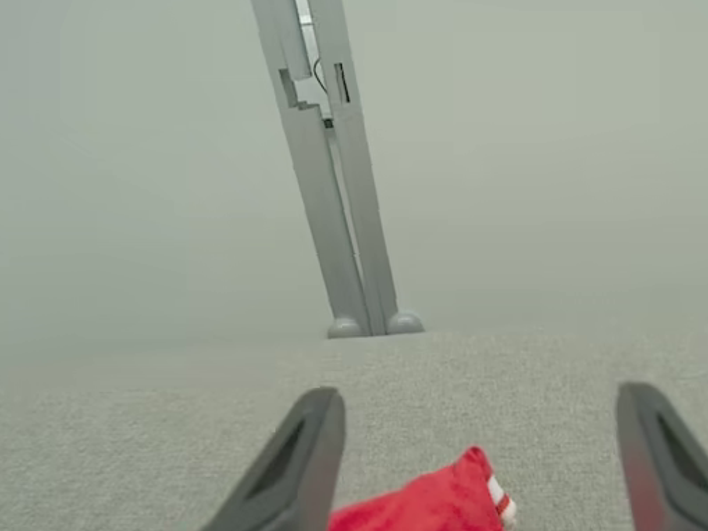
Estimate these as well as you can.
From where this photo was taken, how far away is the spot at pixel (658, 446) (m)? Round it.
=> Around 0.09 meters.
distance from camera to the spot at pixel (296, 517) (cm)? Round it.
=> Close to 8 centimeters.
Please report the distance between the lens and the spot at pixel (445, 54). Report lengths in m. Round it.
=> 0.64 meters or so.
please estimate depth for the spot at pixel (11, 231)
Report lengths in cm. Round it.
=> 83 centimeters, roughly.
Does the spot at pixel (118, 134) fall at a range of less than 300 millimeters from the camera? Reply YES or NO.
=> NO
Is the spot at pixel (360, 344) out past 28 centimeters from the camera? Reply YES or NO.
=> YES
